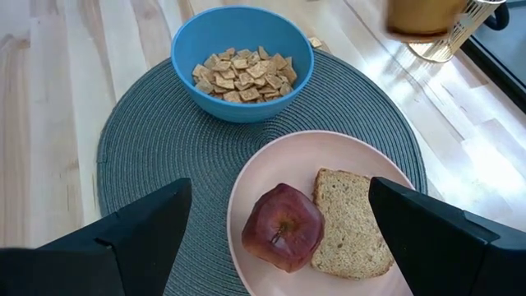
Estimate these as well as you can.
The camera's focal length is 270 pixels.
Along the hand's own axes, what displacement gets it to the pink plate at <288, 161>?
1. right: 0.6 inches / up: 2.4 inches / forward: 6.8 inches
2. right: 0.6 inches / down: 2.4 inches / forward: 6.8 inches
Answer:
2
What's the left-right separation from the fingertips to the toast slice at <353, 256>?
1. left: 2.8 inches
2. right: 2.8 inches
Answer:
2
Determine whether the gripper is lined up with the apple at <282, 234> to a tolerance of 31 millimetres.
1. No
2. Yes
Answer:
1
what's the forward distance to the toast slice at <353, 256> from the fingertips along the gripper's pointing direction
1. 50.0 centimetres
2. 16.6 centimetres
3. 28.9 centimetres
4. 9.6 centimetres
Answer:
4
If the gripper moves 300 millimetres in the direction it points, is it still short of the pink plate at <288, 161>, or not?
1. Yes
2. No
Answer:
2
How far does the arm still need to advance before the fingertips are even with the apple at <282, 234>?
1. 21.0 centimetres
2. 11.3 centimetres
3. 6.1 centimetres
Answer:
3
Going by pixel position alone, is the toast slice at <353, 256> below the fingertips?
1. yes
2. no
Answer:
1
